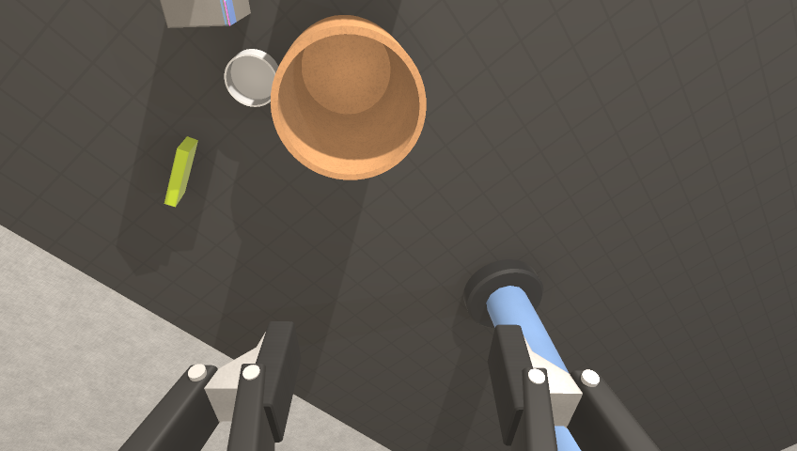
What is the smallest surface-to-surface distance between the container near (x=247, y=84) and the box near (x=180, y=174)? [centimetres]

5.7

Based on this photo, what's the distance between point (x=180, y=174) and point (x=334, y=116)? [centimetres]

13.3

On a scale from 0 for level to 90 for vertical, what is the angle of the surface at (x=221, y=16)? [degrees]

1

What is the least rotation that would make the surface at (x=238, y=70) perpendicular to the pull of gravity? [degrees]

0

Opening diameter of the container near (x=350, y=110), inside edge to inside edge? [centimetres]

8.3

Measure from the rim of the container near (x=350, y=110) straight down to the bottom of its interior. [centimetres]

10.7

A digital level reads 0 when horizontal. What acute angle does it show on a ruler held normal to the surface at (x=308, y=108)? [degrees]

6

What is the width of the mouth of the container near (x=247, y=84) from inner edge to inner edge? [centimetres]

3.6

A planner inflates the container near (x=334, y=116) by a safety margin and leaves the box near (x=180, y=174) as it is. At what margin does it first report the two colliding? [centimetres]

9.6

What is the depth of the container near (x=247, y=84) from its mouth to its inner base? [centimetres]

1.6

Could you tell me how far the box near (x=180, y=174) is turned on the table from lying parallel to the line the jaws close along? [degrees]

65

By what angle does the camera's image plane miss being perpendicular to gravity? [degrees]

33

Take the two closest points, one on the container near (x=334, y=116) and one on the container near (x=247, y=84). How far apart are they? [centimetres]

1.1

